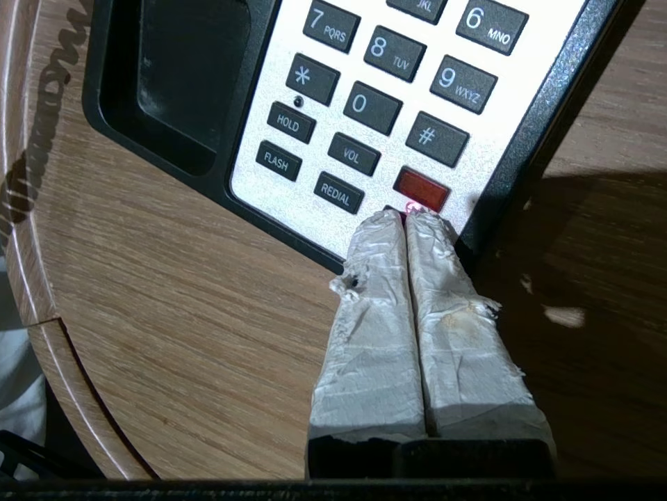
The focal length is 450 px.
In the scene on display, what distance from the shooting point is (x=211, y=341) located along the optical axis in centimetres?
19.3

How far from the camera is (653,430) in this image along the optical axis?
0.427 feet

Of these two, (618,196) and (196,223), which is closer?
(618,196)

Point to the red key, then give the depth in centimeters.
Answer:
[422,190], 12.1 centimeters

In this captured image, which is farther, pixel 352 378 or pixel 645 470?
pixel 645 470

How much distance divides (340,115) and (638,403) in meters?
0.13

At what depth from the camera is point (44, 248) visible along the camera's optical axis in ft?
0.73

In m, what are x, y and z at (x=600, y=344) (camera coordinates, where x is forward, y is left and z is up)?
(0.132, -0.083, -0.029)

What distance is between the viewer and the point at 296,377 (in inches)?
7.07

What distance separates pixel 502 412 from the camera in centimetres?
6.9

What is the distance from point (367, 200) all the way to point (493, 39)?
5.2 cm

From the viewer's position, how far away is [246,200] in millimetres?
145

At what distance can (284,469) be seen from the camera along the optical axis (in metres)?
0.19

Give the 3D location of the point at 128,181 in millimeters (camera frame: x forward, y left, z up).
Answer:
(196, 87, 29)

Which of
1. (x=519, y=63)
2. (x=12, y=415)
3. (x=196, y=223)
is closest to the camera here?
(x=519, y=63)

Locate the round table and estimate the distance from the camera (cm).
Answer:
(647, 278), 12.4 cm

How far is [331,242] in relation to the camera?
0.443 feet

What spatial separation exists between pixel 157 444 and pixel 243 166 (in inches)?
5.87

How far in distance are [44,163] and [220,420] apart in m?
0.14
